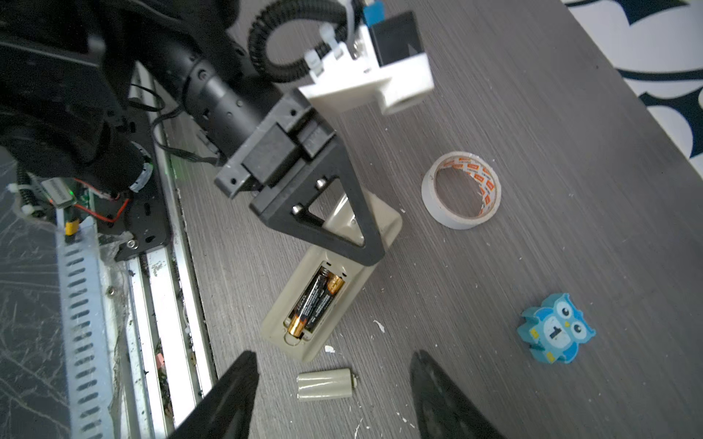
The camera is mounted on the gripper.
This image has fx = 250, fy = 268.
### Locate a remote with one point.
column 352, row 295

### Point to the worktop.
column 533, row 152

